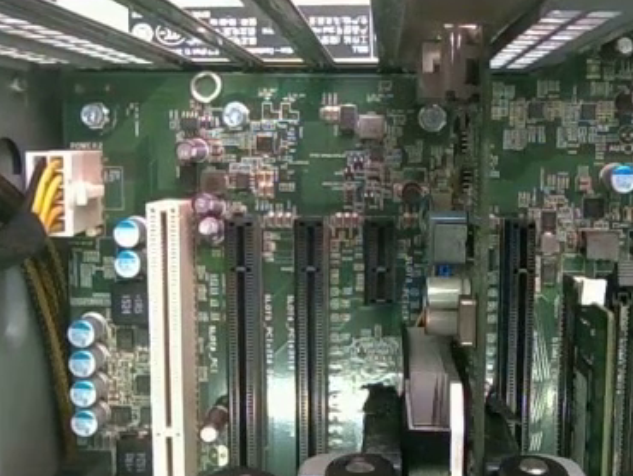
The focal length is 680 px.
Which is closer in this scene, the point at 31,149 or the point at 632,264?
the point at 632,264

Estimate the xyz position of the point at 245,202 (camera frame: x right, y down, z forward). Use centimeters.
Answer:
(-2.1, -1.1, 20.6)

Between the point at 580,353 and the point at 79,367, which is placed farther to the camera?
the point at 79,367

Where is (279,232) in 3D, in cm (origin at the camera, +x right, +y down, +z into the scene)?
(-1.1, -0.2, 20.6)

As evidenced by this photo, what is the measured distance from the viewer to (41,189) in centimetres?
18.2

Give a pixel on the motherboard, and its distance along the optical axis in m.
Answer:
(319, 182), 0.203 m

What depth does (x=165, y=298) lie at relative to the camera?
0.662ft

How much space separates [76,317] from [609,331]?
0.510ft

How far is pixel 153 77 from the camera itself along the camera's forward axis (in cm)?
20.5

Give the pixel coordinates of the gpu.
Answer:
[435,428]

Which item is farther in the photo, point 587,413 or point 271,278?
point 271,278

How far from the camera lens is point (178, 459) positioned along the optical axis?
206 mm

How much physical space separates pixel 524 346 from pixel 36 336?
14.5cm

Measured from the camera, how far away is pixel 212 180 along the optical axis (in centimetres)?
20.6

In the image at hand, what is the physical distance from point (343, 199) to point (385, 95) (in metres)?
0.034

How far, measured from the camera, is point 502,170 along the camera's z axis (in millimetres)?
197

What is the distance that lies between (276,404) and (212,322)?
0.032 meters

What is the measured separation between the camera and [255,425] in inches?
8.39

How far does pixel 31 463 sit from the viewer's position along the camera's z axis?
0.210m
